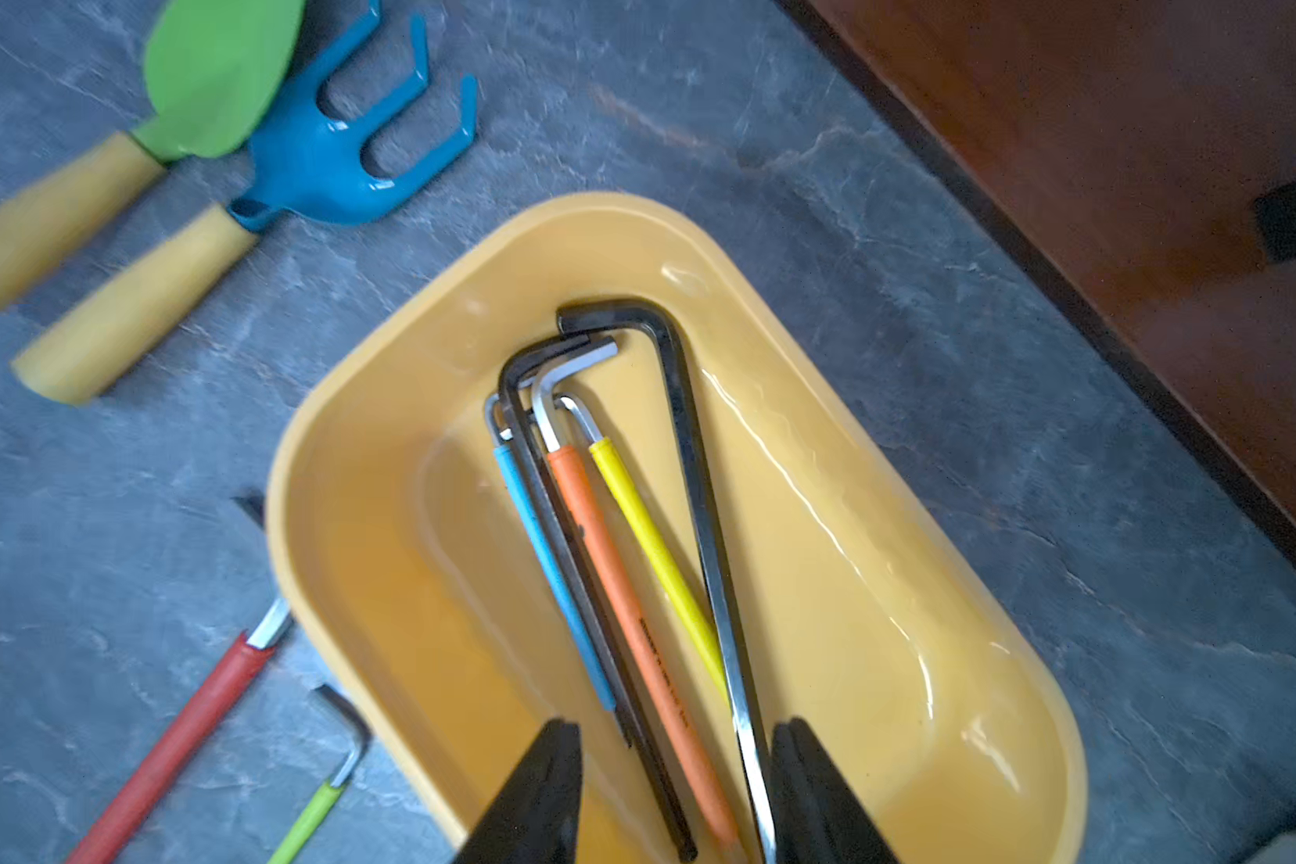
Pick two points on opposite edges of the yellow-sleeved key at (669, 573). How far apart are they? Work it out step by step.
Real size: about 11.9 cm
Edge pixels: (571, 396), (724, 673)
Apparent size = sqrt((724 - 571)^2 + (673 - 396)^2) = 316 px
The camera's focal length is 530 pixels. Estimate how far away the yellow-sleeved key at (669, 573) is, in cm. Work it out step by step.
Depth = focal length * real size / apparent size = 530 * 11.9 / 316 = 20.0 cm
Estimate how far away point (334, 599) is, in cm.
16.5
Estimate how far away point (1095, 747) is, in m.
0.215
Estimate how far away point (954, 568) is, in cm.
15.1
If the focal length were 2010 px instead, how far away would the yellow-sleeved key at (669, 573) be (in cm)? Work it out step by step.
Depth = focal length * real size / apparent size = 2010 * 11.9 / 316 = 75.7 cm
